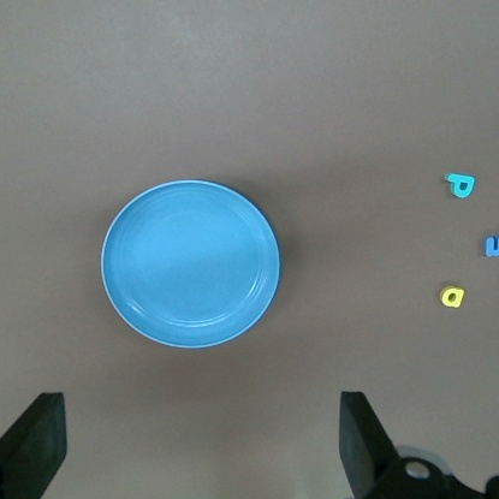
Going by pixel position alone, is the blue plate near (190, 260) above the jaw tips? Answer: yes
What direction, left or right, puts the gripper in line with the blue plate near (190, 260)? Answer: left
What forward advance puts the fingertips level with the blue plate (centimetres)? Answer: 37.2 cm
